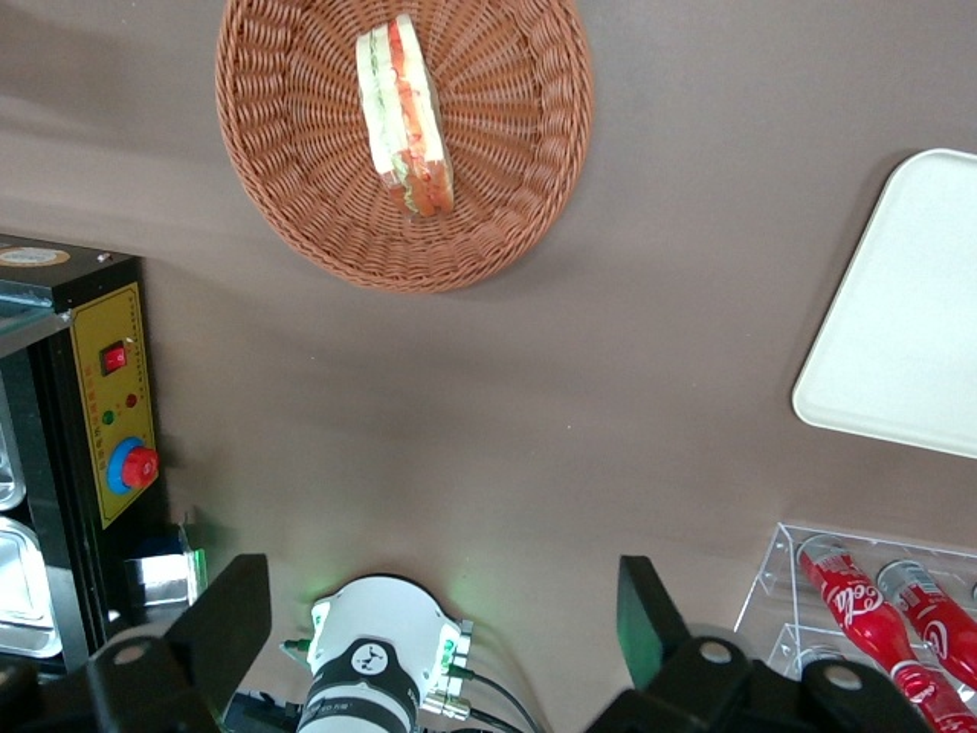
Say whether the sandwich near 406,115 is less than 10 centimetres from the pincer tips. no
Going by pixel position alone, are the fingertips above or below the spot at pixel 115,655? above
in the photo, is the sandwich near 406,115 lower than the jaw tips no
